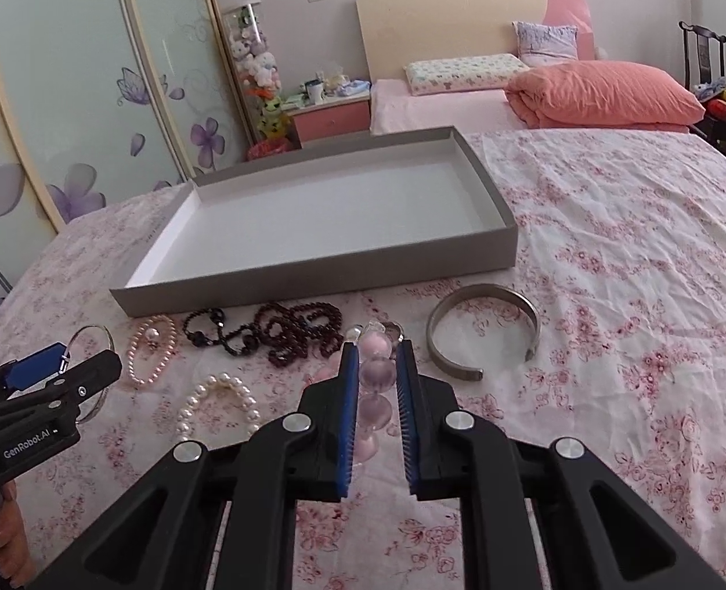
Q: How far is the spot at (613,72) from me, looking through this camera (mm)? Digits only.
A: 816
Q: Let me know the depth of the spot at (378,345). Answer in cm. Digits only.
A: 13.1
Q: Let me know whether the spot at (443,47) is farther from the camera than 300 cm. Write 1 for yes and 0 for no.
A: 0
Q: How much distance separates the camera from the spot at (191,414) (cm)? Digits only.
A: 19.5
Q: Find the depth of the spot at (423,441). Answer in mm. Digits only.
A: 75
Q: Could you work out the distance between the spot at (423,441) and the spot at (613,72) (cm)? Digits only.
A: 135.6
